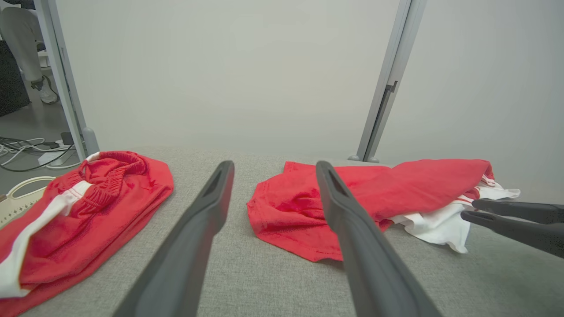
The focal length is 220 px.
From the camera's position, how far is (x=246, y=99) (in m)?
0.69

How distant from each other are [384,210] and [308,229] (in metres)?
0.09

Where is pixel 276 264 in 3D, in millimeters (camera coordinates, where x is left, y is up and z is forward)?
(4, -111, 216)

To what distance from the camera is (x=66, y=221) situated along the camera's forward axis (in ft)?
0.66

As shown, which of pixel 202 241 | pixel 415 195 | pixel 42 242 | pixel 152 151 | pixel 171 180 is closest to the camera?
pixel 202 241

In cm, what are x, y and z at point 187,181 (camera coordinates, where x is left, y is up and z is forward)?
(14.1, -4.2, 32.9)

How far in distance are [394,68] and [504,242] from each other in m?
0.52

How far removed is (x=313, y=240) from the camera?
24.0 cm

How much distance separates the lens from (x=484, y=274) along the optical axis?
22.0 cm

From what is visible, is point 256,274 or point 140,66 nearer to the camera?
point 256,274

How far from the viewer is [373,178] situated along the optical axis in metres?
0.32

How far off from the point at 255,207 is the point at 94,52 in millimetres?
766

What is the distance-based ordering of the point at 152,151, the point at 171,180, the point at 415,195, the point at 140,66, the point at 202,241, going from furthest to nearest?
the point at 140,66
the point at 152,151
the point at 171,180
the point at 415,195
the point at 202,241

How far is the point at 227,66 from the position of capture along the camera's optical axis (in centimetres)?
64.7

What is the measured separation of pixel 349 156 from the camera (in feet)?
2.47

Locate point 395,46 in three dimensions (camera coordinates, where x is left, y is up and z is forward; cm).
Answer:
(-32.4, 30.5, 59.9)

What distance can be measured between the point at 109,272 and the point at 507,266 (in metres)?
0.42

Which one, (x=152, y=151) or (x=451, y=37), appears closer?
(x=152, y=151)

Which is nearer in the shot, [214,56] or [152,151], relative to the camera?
[152,151]

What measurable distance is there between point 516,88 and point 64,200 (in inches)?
41.40

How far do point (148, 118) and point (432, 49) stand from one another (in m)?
0.91

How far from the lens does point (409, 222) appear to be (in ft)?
0.84

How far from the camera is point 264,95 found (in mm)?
680
